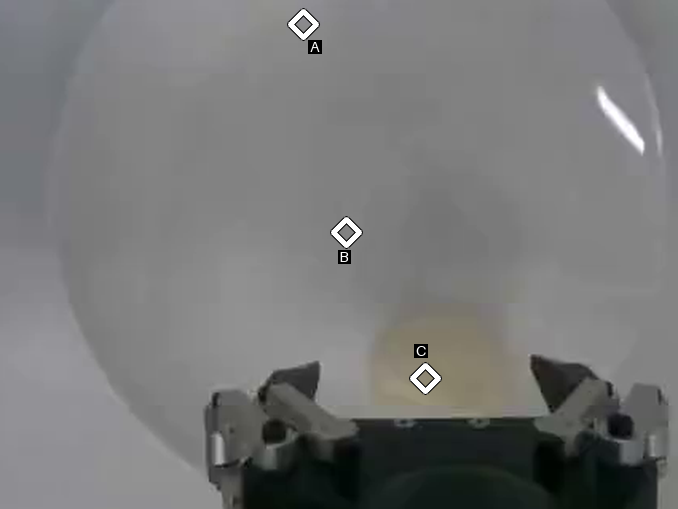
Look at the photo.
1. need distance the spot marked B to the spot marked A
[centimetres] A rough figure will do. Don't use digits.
ten centimetres
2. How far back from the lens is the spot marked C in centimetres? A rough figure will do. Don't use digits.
twenty-eight centimetres
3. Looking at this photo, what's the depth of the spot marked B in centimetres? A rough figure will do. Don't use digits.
twenty-seven centimetres
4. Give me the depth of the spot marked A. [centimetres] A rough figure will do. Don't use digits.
twenty-five centimetres
